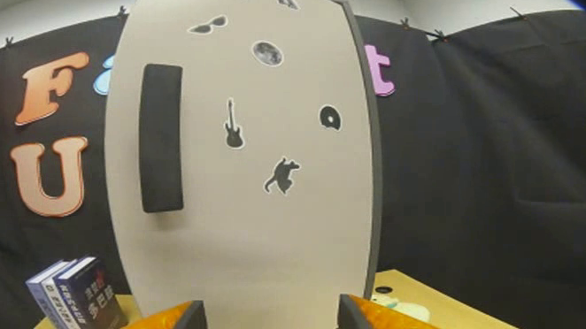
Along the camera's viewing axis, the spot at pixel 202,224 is 27.4 centimeters out.
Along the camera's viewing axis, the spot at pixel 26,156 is 56.6 centimeters out.
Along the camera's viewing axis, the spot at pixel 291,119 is 35.3 centimeters out.
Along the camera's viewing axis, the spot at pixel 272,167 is 33.1 centimeters out.
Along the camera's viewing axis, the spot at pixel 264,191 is 32.3 centimeters out.
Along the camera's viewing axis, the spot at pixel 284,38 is 35.7 centimeters out.
